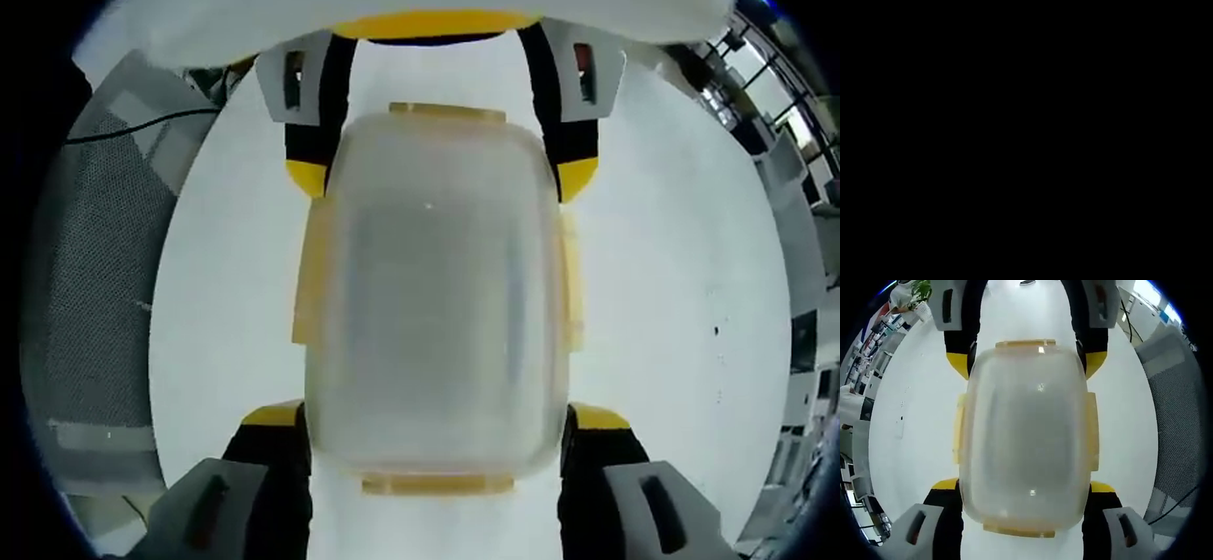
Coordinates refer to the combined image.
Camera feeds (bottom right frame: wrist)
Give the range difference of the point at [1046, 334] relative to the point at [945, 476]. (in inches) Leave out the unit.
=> 1.1
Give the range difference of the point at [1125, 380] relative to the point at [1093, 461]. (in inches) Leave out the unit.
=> 3.0
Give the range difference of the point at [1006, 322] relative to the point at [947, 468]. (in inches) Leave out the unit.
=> 1.8
